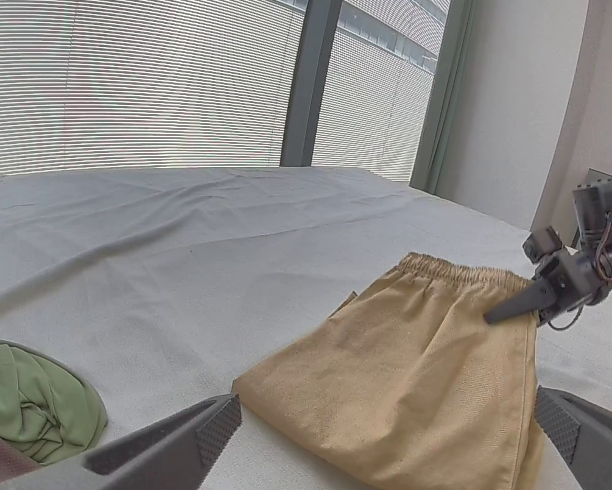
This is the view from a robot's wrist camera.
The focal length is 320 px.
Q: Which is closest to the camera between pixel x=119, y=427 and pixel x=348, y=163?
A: Pixel x=119, y=427.
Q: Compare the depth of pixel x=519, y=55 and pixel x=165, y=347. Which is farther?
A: Pixel x=519, y=55.
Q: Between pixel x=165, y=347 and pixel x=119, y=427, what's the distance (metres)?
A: 0.10 m.
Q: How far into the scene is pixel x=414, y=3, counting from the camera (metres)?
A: 1.55 m.
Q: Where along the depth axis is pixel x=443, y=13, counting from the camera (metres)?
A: 1.70 m.
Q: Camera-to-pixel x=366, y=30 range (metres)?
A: 1.45 m.
